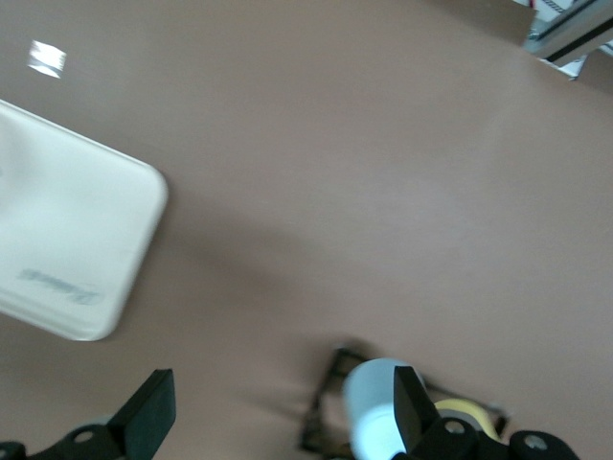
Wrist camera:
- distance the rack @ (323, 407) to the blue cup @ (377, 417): 178 mm
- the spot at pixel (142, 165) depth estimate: 421 mm
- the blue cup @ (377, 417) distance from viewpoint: 287 mm
